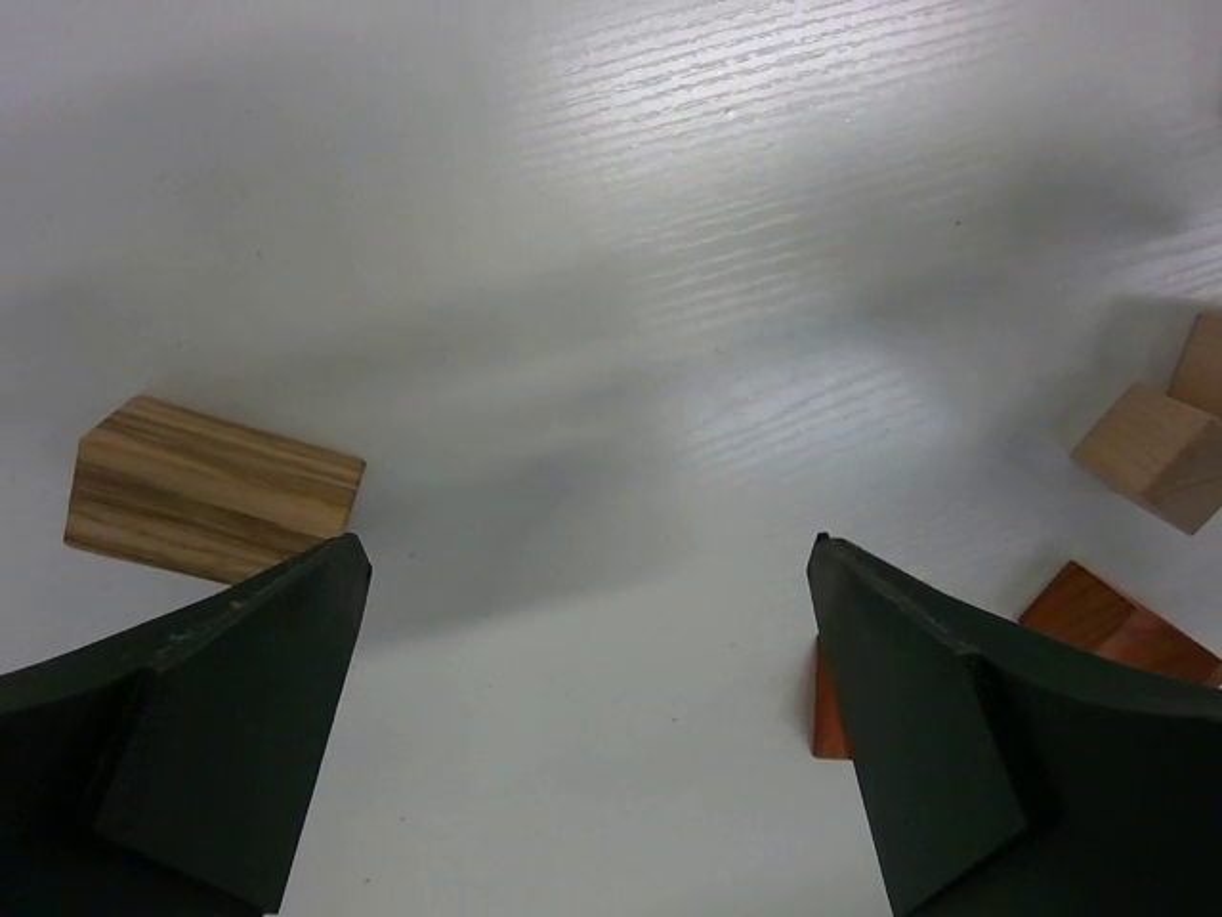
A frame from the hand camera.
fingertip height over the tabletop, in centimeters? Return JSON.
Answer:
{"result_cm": 6.9}
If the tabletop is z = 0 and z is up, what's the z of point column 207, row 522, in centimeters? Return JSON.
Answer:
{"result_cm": 3.0}
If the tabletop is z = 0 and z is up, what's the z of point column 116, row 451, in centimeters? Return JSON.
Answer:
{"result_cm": 2.7}
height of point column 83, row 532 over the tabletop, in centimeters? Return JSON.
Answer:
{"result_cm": 3.0}
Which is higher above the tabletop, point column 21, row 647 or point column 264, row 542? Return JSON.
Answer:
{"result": "point column 264, row 542"}
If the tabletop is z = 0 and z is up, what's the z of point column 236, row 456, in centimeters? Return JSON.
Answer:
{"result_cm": 1.7}
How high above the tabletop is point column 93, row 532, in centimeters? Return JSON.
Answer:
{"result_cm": 3.0}
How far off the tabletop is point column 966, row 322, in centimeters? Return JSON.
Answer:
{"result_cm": 0.0}
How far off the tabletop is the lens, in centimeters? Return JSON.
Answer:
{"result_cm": 19.7}
